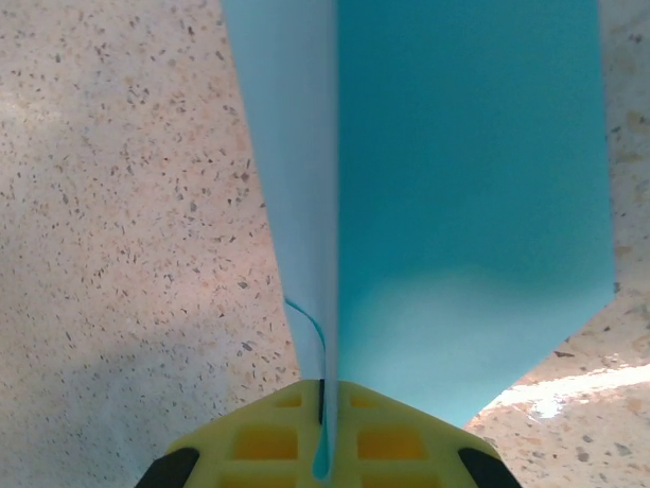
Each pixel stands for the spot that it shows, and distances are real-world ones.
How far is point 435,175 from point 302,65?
0.160 ft

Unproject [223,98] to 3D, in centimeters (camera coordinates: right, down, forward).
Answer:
(-3.4, -4.8, 13.7)

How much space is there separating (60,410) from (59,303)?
3.51 inches

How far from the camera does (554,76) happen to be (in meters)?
0.090

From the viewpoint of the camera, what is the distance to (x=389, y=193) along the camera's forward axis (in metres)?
0.111

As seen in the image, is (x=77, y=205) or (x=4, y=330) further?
(x=4, y=330)

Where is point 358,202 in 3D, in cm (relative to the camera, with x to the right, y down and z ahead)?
(0.9, -1.1, 11.5)

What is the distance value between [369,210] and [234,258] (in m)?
0.062

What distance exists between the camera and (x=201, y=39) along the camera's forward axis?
13.5 centimetres

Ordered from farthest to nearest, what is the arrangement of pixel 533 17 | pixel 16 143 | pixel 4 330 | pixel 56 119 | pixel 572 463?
pixel 4 330 > pixel 16 143 > pixel 56 119 > pixel 572 463 > pixel 533 17

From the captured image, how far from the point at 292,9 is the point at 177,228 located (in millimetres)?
92

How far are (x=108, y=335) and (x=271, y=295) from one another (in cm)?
11.6

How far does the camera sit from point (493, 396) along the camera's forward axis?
4.61 inches

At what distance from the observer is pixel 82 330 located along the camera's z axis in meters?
0.225

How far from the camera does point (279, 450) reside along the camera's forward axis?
7.0cm

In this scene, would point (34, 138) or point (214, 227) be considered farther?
point (34, 138)

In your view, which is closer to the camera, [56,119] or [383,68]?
[383,68]

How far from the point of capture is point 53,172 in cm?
19.7

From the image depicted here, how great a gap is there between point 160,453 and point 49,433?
0.129m

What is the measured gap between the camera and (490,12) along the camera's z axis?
92 mm

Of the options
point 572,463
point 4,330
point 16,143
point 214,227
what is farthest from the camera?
point 4,330

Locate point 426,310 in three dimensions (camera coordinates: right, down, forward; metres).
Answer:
(0.028, 0.018, 0.115)

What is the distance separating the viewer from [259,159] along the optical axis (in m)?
0.137
